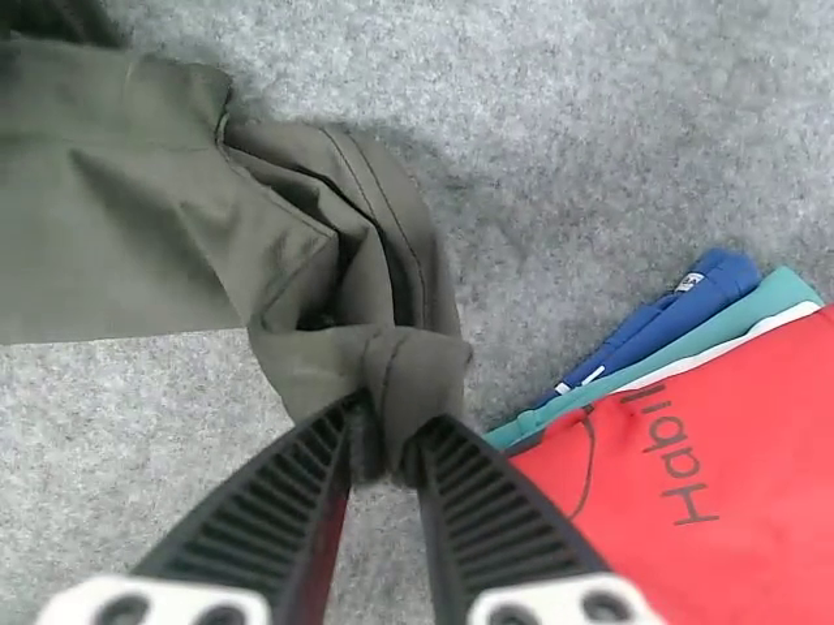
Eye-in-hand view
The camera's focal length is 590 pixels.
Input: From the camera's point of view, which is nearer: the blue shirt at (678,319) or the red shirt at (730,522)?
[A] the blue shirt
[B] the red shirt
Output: B
